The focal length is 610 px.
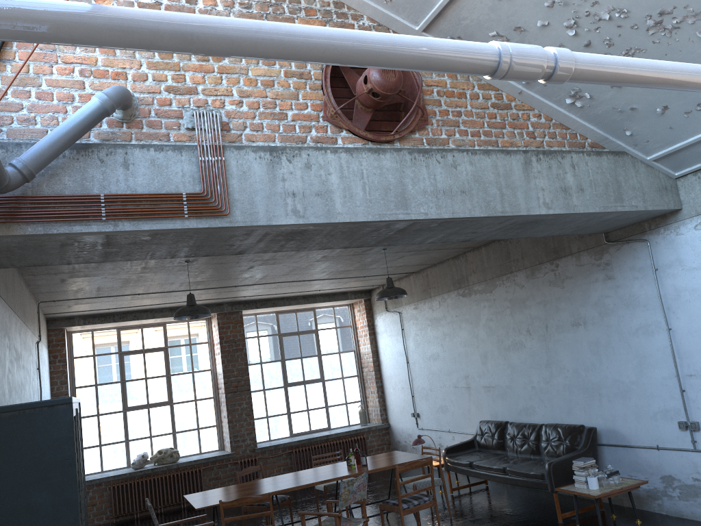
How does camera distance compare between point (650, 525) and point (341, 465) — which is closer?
point (650, 525)

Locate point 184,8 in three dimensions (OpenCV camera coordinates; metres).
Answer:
(-1.38, -2.11, 5.04)

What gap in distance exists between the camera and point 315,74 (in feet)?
17.7

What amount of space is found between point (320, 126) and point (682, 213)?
4.24 m

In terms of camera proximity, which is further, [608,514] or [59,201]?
[608,514]

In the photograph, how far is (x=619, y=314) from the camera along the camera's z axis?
25.0ft

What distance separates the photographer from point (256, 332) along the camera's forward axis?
13885 millimetres

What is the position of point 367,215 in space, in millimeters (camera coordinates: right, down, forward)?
(149, -406, 5185)

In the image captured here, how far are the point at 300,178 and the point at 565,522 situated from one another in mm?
5477

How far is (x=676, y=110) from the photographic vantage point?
19.0ft

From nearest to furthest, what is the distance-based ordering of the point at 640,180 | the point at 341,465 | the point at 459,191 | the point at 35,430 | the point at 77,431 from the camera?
the point at 35,430 < the point at 77,431 < the point at 459,191 < the point at 640,180 < the point at 341,465

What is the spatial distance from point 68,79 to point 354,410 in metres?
11.2

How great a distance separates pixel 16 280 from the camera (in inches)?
274

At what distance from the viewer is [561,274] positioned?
8.51 meters

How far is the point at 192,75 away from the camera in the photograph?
495cm

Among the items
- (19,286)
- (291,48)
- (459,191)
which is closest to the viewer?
(291,48)

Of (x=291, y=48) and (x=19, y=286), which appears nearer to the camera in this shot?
(x=291, y=48)

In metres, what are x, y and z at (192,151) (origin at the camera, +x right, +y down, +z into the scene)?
(-1.22, -0.86, 4.71)

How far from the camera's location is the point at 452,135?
5840 millimetres

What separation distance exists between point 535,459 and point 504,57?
25.7 ft

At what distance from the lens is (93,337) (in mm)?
12532

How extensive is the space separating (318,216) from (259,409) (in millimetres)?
9468

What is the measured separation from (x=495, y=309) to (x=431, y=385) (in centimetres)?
271
